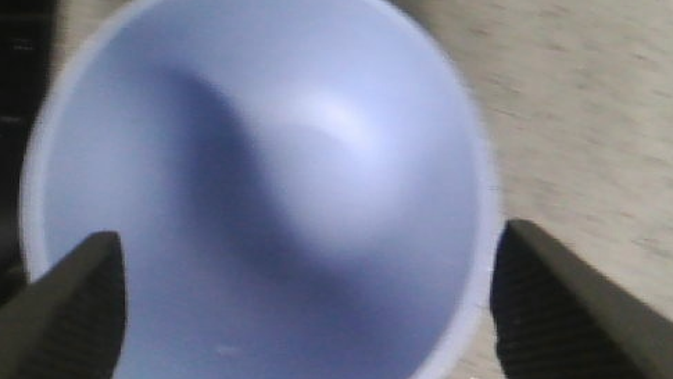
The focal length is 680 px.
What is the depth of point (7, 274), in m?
0.294
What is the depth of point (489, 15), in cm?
28.6
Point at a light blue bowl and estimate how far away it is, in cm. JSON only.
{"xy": [274, 136], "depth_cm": 28.1}
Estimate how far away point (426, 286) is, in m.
0.226
